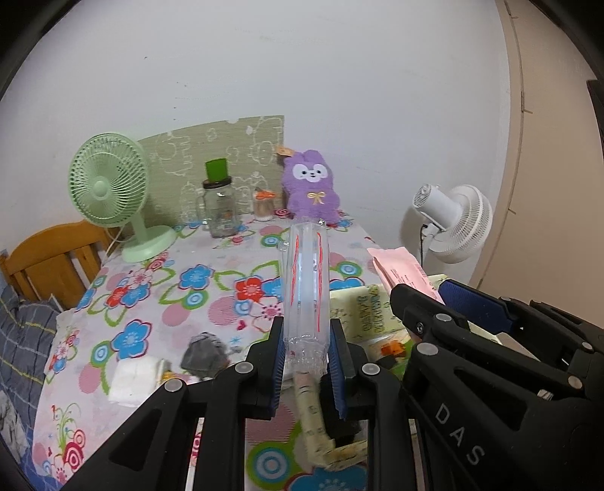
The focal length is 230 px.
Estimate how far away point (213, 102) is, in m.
0.472
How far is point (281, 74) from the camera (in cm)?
47.2
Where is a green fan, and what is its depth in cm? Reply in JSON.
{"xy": [112, 191], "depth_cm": 33.2}
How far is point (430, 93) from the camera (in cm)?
55.8
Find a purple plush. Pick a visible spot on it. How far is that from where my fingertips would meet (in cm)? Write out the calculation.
Where the fingertips would meet: pixel (304, 324), depth: about 13.1 cm
Purple plush: pixel (307, 179), depth: about 55.6 cm
Forward = object depth - fingertip depth = 55.6 - 13.1 = 42.5 cm
Right of the fingertips: about 0.7 cm
Down from the fingertips: about -24.5 cm
Total distance = sqrt(forward^2 + right^2 + down^2) = sqrt(42.5^2 + 0.7^2 + (-24.5)^2) = 49.1 cm
